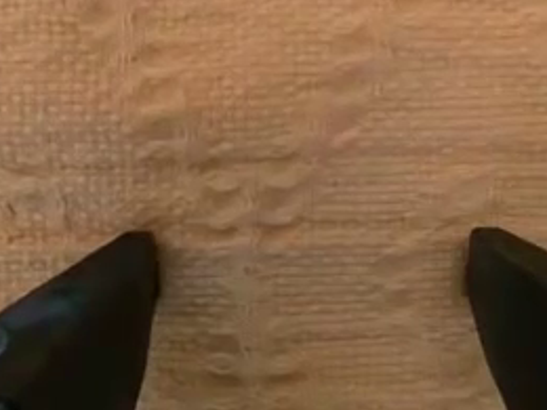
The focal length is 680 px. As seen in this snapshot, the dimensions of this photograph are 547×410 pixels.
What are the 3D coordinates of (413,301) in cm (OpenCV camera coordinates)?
(2.2, 1.5, 11.0)

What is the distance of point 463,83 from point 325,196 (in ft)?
0.09

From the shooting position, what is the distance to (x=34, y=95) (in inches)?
3.93

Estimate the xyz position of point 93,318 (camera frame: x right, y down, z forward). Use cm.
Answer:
(-2.0, 1.2, 7.6)

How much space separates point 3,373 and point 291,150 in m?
0.06

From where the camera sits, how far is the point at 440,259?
0.357ft

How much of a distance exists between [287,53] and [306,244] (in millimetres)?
29

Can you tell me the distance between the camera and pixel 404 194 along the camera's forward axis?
0.350ft

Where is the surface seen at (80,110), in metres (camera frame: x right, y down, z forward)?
(-0.029, -0.014, 0.101)

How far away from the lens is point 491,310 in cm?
10.0

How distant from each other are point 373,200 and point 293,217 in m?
0.01

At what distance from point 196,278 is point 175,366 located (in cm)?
1.5

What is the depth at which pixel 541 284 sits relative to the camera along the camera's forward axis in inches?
3.39

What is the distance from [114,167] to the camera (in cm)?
10.3

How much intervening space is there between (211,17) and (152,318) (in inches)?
1.82

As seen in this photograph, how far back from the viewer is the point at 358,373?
0.11 meters

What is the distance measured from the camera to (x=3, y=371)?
0.06 metres

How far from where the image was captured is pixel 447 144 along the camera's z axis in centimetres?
10.6
